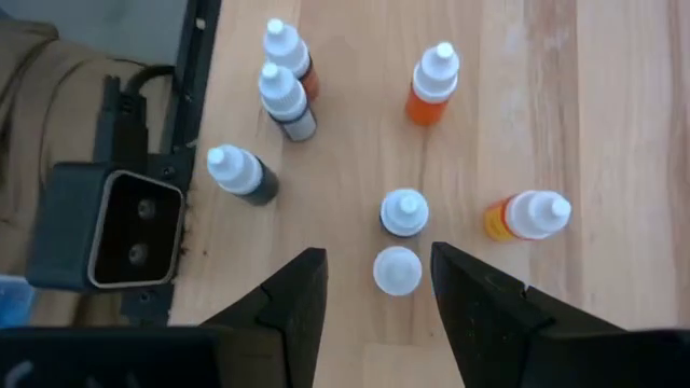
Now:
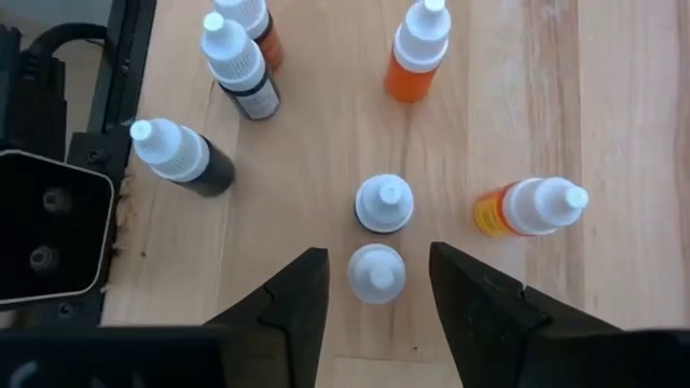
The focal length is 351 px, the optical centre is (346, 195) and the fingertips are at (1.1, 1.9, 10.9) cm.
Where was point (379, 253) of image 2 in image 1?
[399, 254]
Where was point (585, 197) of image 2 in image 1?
[569, 208]
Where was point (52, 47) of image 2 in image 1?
[138, 87]
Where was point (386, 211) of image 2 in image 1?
[405, 219]
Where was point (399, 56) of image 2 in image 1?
[417, 90]
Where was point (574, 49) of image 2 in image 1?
[574, 77]
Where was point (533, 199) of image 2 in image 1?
[527, 209]
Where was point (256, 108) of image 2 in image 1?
[297, 132]
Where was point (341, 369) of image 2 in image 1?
[369, 354]
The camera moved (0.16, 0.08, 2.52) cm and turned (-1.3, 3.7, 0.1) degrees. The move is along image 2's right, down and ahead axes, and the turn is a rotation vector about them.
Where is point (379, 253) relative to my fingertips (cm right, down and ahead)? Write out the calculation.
Match in image 1: (399, 254)
Lens distortion: small
With the camera's turn undone = (399, 254) rotated by (1.3, -3.7, -0.1) degrees = (376, 245)
Disparity in y = 245 − 253 = -8 px, too small to triangulate
Depth ≈ 11.0 cm
Right of the camera = (x − centre x) × depth ÷ focal length = (379 − 346) × 11.0 ÷ 351 = 1.0 cm
Down from the camera = (y − centre y) × depth ÷ focal length = (253 − 195) × 11.0 ÷ 351 = 1.8 cm
From the fingertips = (right, down, depth) − fingertips = (1.0, 1.8, 11.0) − (1.1, 1.9, 10.9) = (-0.1, -0.1, 0.1) cm
Between the fingers? yes
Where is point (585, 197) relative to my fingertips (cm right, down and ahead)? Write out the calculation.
Match in image 1: (569, 208)
Lens distortion: small
With the camera's turn undone = (569, 208) rotated by (1.3, -3.7, -0.1) degrees = (538, 199)
Disparity in x = 538 − 585 = -47 px
Pixels from centre = 538 − 346 = 192 px
Depth = (focal length × move right − pixels from centre × move ahead) ÷ disparity = (351 × 0.16 − 192 × 2.52) ÷ (-47) = (56.16 − 483.84) ÷ (-47) = -427.68 ÷ (-47) = 9.1 cm
Right of the camera = (x − centre x) × depth ÷ focal length = (585 − 346) × 9.1 ÷ 351 = 6.2 cm
Down from the camera = (y − centre y) × depth ÷ focal length = (197 − 195) × 9.1 ÷ 351 = 0.1 cm
From the fingertips = (right, down, depth) − fingertips = (6.2, 0.1, 9.1) − (1.1, 1.9, 10.9) = (5.1, -1.8, -1.8) cm
Between the fingers? no
